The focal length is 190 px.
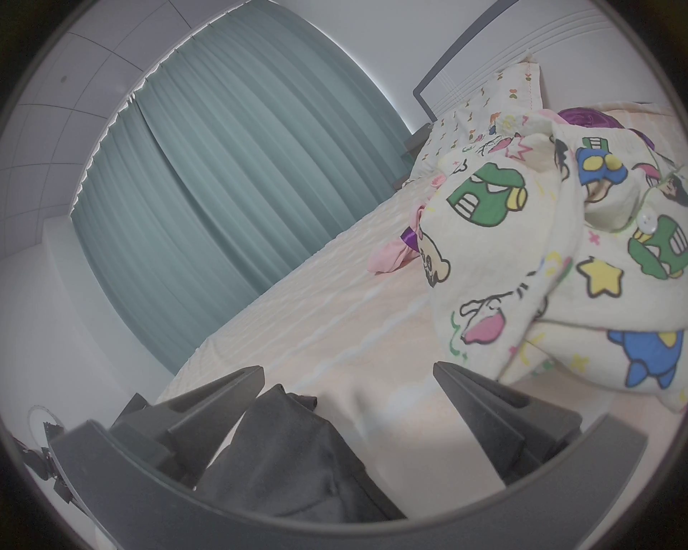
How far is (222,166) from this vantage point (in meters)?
1.059

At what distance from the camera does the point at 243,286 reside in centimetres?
133.8

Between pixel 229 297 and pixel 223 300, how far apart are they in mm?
68

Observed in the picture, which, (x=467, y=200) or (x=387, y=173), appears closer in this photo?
(x=467, y=200)

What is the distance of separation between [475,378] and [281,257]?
4.478ft

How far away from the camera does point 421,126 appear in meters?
1.071

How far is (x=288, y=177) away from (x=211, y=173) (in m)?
0.585

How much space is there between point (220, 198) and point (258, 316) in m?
1.061

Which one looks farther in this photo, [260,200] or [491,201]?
[260,200]

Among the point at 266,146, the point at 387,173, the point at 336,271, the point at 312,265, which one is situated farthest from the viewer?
the point at 387,173

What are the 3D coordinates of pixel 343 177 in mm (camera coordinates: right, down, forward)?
(1, -681, 1215)

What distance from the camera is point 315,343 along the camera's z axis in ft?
0.746

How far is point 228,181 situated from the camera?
110.0 cm

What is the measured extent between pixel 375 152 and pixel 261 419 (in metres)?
1.502

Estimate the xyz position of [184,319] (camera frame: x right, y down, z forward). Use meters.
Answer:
(-1.461, 0.409, 1.355)

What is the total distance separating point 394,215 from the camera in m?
0.525

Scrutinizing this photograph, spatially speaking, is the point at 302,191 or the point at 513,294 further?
the point at 302,191

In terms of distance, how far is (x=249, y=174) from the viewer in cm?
110.9

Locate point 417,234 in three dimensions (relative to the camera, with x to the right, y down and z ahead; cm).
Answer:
(5.5, -3.0, 13.1)

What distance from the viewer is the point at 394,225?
0.435m

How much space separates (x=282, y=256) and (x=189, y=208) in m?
0.834

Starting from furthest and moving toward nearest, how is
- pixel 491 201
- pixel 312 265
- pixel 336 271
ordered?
pixel 312 265 > pixel 336 271 > pixel 491 201

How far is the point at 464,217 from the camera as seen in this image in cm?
9.1
